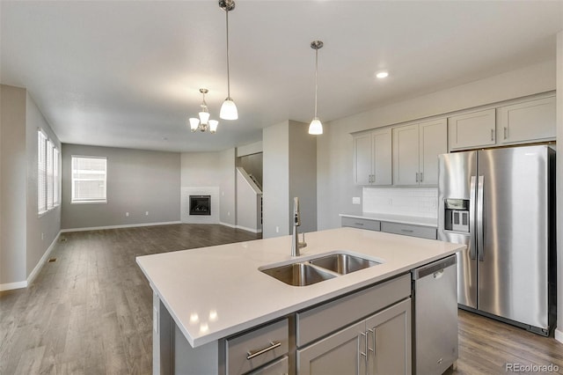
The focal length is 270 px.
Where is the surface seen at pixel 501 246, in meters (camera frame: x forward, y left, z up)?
(2.64, -2.18, -0.59)

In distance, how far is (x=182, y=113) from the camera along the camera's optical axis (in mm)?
4875

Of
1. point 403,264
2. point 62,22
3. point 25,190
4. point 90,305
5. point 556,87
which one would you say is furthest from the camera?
point 25,190

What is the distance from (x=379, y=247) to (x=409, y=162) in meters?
2.27

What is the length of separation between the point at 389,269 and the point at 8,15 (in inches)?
130

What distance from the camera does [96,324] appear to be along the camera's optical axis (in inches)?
104

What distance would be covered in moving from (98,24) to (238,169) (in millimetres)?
6645

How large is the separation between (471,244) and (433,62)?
6.47 feet

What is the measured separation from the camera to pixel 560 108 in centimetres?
232

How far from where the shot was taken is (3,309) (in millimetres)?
2914

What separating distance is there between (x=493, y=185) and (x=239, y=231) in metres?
6.59

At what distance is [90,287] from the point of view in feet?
11.9

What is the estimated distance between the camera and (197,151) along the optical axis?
32.1 ft

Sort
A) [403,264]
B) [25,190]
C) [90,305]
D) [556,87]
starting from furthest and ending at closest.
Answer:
[25,190] → [90,305] → [556,87] → [403,264]

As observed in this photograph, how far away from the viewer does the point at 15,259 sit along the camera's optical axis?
139 inches

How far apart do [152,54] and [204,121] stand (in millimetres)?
1004

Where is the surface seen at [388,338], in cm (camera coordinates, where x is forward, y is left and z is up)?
(147, -59, -83)

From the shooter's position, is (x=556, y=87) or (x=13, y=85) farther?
(x=13, y=85)

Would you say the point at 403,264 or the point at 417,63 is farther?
the point at 417,63

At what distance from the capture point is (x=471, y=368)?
6.51ft

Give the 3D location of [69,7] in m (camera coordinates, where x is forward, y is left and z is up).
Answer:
(1.98, 1.57, 1.33)

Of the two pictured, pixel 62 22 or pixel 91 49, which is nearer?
pixel 62 22

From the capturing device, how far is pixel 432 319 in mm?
1750
